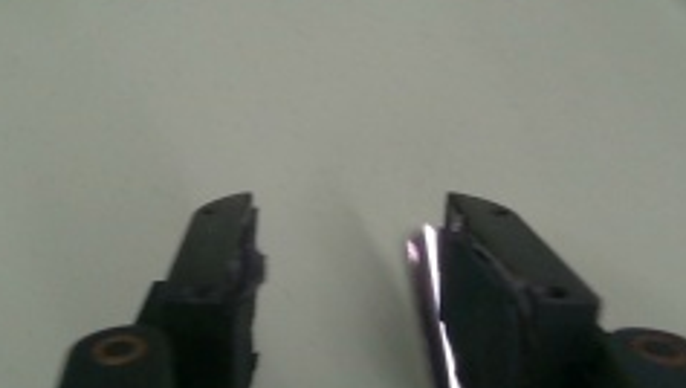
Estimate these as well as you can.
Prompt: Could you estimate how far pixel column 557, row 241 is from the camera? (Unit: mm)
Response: 147 millimetres from the camera.

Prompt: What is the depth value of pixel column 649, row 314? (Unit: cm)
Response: Roughly 14.0 centimetres from the viewpoint.

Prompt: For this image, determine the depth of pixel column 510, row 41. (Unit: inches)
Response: The depth is 6.5 inches.

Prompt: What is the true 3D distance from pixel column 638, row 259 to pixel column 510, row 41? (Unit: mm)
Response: approx 61 millimetres

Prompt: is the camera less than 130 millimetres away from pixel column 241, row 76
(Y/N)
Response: N

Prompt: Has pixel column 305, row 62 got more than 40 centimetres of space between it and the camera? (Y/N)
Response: N

